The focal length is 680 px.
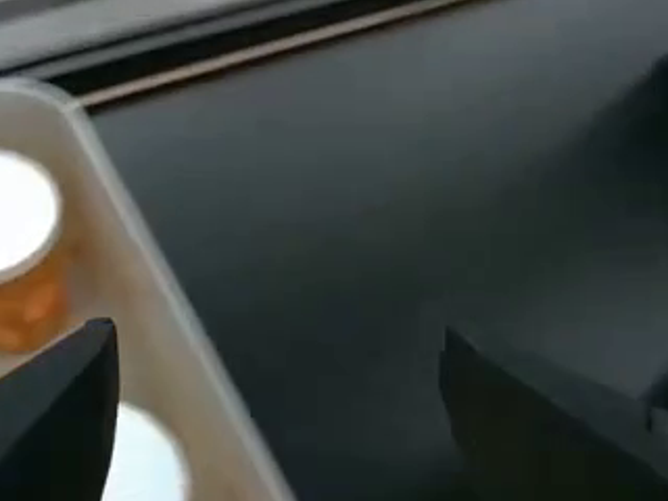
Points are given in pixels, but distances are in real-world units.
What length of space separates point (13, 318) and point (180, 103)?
14.3 centimetres

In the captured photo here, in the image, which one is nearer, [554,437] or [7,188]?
[554,437]

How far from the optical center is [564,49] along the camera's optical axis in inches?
15.79

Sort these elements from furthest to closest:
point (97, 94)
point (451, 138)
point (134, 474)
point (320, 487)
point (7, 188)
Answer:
point (451, 138) → point (97, 94) → point (320, 487) → point (7, 188) → point (134, 474)

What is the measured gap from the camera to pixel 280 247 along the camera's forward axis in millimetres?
290

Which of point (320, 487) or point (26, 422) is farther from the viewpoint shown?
point (320, 487)

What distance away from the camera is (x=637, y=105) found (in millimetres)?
387

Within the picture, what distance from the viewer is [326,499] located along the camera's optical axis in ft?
0.79

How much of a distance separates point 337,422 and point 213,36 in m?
0.20

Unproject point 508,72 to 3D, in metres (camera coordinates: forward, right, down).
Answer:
(0.382, 0.092, -0.097)

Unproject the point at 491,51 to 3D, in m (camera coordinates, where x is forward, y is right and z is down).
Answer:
(0.388, 0.085, -0.110)

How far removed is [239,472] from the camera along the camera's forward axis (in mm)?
182

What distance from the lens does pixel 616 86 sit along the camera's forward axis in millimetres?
392

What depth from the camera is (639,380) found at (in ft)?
0.96

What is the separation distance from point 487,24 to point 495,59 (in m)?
0.03

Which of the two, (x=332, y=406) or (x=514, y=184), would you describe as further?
(x=514, y=184)

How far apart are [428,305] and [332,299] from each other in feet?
0.13

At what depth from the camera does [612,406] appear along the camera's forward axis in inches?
3.22

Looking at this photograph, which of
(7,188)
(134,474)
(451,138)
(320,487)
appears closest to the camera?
(134,474)

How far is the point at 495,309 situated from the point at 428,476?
0.259 feet

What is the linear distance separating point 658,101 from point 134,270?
12.28 inches

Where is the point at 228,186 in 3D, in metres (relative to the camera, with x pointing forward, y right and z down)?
(0.302, -0.048, -0.029)

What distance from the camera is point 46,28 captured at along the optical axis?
142.0 cm
